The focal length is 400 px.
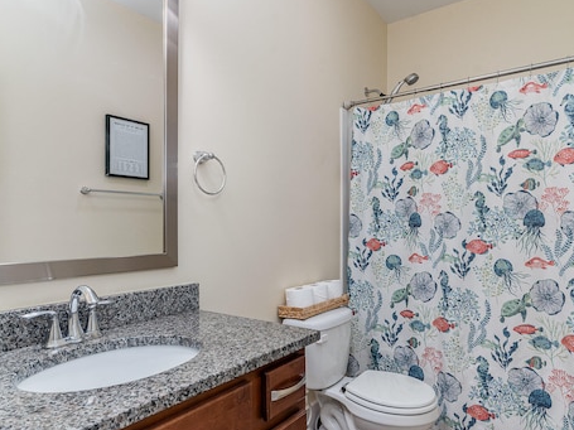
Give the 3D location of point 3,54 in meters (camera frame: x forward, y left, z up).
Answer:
(1.08, 0.73, 0.41)

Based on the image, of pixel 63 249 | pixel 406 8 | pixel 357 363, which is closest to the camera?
pixel 63 249

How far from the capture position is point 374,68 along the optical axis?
2780mm

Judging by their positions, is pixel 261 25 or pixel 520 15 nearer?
pixel 261 25

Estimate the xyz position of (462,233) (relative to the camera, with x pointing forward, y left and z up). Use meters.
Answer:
(2.00, -0.89, -0.10)

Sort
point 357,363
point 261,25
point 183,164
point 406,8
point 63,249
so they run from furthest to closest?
point 406,8, point 357,363, point 261,25, point 183,164, point 63,249

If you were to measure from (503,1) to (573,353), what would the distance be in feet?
6.92

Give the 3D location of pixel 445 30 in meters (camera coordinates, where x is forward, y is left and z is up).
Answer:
(2.73, -1.08, 1.25)

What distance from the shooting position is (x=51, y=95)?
45.8 inches

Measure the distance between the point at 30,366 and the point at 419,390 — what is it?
1506 millimetres

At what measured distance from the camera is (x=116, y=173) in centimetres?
131

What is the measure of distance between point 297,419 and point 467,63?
2.47 meters

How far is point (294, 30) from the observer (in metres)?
2.02

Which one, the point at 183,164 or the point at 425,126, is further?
the point at 425,126

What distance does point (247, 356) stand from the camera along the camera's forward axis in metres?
0.96

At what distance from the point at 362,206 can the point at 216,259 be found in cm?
106

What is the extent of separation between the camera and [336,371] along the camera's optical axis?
1.98 metres

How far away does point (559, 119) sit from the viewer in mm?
1764

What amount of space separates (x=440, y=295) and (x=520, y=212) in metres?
0.56

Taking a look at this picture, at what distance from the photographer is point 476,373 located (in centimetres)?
195

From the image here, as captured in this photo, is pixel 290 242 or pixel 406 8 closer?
pixel 290 242

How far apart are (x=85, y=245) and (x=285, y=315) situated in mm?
941

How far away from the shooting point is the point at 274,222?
1.88 m
